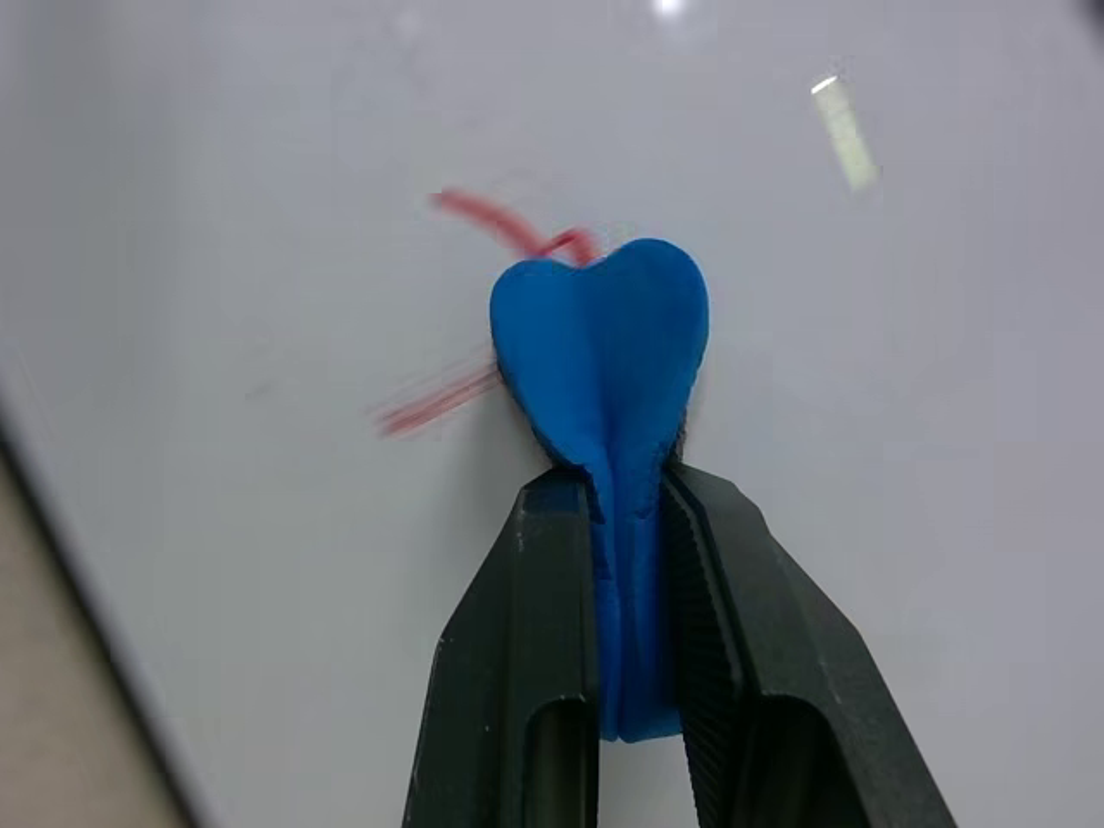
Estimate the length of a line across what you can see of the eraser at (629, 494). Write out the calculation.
Actual span ~ 6.8 cm
Edge pixels: (591, 263), (669, 734)
Apparent span = sqrt((669 - 591)**2 + (734 - 263)**2) = 477 px
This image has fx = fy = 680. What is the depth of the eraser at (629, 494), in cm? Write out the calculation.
Depth = focal length * actual span / apparent span = 680 * 6.8 / 477 = 9.7 cm
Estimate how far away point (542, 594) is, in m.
0.066
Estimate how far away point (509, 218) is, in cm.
12.3
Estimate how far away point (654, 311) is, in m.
0.103
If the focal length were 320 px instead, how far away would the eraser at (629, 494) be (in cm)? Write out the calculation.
Depth = focal length * actual span / apparent span = 320 * 6.8 / 477 = 4.6 cm
